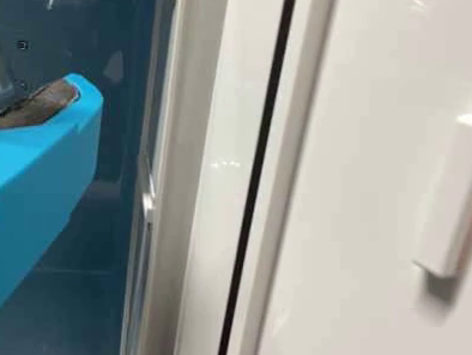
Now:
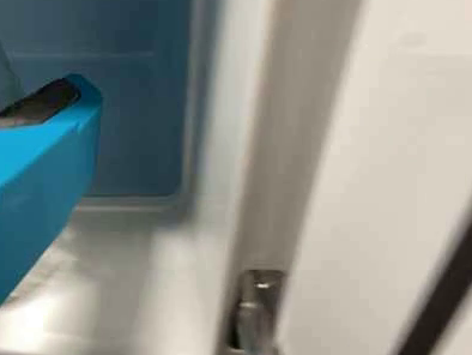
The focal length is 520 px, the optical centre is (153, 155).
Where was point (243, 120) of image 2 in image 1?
out of view
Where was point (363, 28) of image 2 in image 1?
[179, 329]
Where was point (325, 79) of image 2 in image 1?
[169, 346]
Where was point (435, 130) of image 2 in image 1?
out of view
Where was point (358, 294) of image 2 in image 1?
out of view
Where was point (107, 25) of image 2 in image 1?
[77, 249]
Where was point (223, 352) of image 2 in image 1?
out of view
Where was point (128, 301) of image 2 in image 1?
out of view
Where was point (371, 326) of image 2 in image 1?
out of view
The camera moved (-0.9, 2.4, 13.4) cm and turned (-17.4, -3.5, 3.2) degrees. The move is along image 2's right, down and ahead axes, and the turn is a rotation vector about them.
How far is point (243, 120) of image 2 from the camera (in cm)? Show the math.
Match in image 1: out of view, so can't triangulate
Depth ≈ 11.3 cm
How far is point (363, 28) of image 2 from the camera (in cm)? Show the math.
Match in image 1: (179, 329)
Lens distortion: small
With the camera's turn undone = (179, 329) rotated by (17.4, 3.5, -3.2) degrees = (214, 163)
Disparity in x = 214 − 363 = -149 px
Pixels from centre = 214 − 153 = 61 px
Depth = (focal length × move right − pixels from centre × move ahead) ÷ disparity = (520 × (-0.9) − 61 × 13.4) ÷ (-149) = (-468 − 817.4) ÷ (-149) = -1285.4 ÷ (-149) = 8.6 cm
